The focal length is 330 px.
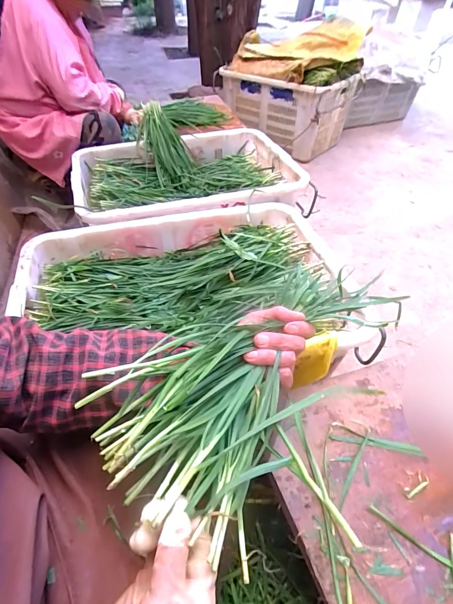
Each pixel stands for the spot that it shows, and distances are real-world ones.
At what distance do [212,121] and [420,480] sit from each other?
1.434m

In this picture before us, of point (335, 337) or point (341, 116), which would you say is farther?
point (341, 116)

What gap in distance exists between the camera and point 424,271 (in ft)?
4.266

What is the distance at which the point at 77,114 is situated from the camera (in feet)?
3.579

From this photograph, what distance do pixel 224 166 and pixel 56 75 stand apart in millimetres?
582

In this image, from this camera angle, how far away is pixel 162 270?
811mm

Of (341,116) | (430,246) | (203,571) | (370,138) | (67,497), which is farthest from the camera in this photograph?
(370,138)

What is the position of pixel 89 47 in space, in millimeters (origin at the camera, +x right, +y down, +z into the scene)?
(-458, -841, 1127)

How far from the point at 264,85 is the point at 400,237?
3.441 ft

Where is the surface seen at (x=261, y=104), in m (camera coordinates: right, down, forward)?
(0.178, -1.046, 1.841)

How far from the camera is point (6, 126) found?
43.74 inches

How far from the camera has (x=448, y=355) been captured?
1.018 meters

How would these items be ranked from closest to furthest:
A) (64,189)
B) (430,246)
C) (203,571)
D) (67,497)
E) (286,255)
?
(203,571)
(67,497)
(286,255)
(64,189)
(430,246)

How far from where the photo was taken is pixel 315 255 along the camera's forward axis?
79.4cm

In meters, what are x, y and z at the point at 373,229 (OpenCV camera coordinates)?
(0.634, -0.310, 1.483)

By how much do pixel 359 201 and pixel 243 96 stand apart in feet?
2.770

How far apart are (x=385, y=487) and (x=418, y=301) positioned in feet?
2.657

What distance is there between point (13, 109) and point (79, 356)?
116.3 centimetres

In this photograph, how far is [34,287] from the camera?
0.659 meters

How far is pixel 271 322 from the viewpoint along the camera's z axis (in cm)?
37.7

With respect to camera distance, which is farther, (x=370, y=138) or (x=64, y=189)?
(x=370, y=138)

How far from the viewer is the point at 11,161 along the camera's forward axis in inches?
47.88

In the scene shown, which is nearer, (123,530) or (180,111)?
(123,530)
